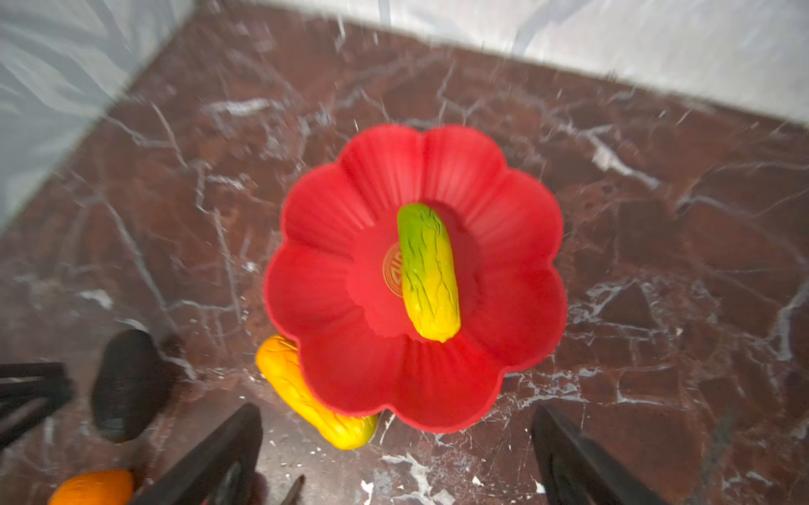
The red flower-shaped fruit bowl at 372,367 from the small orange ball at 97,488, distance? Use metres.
0.243 m
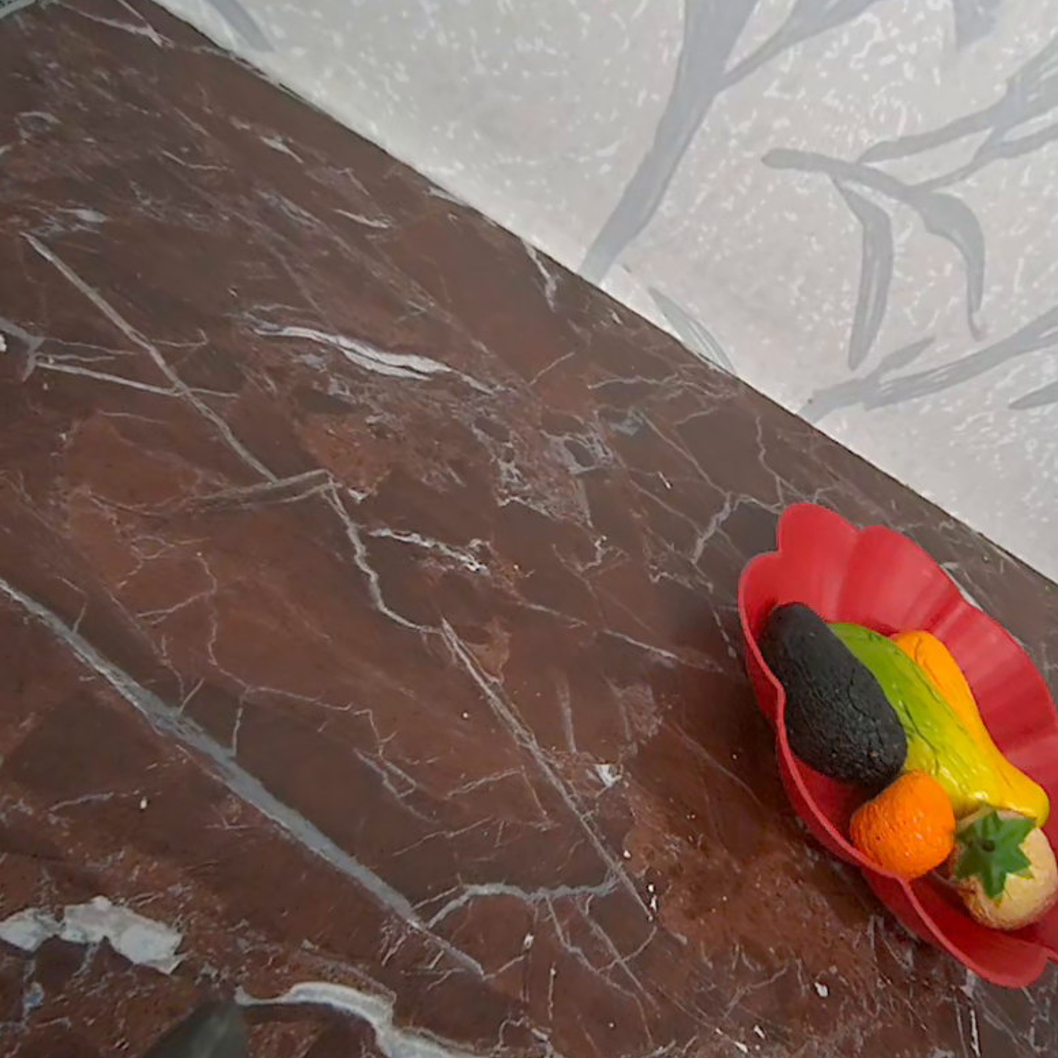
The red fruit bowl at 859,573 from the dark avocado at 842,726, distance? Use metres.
0.132 m
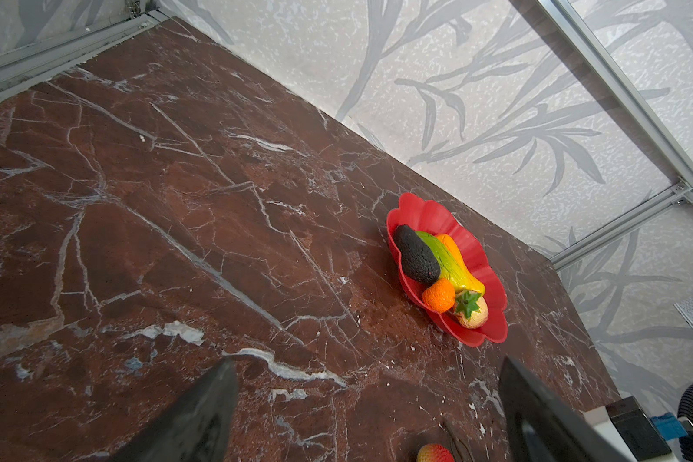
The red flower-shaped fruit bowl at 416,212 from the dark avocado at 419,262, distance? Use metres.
0.116 m
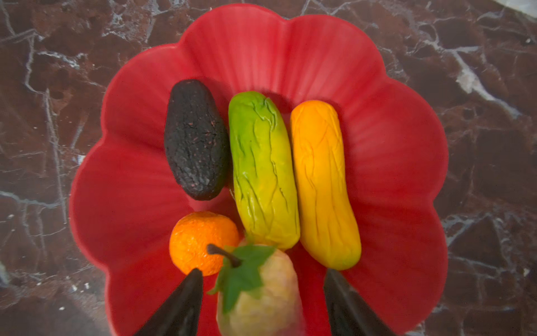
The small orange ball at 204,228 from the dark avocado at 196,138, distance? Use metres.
0.059 m
